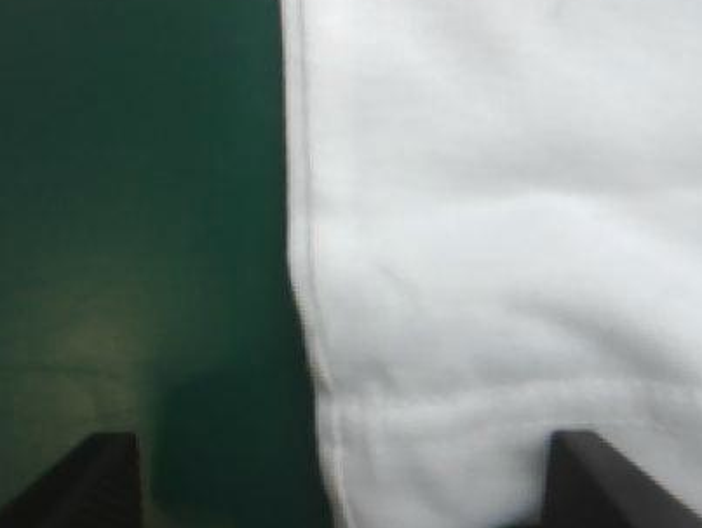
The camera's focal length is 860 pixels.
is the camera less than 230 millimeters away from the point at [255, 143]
yes
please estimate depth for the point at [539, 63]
around 120 millimeters
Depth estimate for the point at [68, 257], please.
around 132 millimeters
